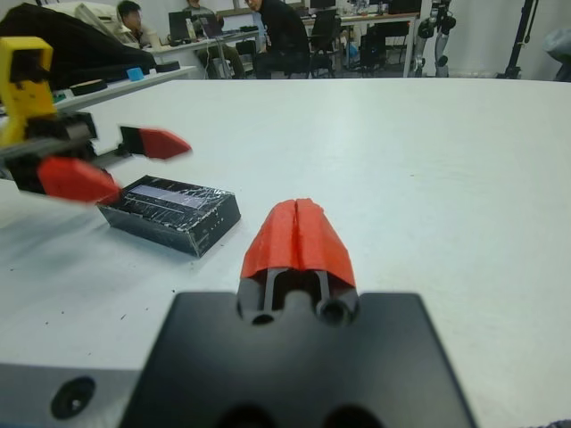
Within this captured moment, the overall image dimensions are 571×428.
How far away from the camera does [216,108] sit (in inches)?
22.79

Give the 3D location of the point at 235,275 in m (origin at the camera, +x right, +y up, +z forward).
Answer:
(-0.039, -0.031, 0.180)

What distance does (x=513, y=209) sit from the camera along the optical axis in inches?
8.10

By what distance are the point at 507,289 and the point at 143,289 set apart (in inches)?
8.88

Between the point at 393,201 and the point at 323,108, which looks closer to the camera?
the point at 393,201

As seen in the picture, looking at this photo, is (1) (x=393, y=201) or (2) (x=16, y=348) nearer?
(2) (x=16, y=348)

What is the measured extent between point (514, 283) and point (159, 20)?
3.774 m

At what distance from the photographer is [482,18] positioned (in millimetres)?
2273

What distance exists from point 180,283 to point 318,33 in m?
2.898

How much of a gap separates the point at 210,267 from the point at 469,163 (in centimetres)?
27.1

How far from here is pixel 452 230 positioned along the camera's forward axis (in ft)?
0.638

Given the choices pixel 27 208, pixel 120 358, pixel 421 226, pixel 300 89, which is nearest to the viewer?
pixel 120 358

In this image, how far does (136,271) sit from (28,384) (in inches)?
3.26

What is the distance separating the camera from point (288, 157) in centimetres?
32.9

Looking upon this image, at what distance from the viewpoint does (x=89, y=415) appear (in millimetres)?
120

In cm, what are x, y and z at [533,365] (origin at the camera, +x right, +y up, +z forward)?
(10.9, -6.1, 11.8)

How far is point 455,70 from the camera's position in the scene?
258.1 centimetres

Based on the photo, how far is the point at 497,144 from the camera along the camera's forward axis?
30.1 cm

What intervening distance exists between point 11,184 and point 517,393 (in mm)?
574

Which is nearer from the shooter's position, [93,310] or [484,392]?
[484,392]

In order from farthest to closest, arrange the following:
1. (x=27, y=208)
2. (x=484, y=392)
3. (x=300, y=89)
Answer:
(x=300, y=89) > (x=27, y=208) > (x=484, y=392)

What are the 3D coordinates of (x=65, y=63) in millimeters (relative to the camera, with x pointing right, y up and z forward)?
(-849, 621, 960)

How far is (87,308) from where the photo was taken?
0.563ft
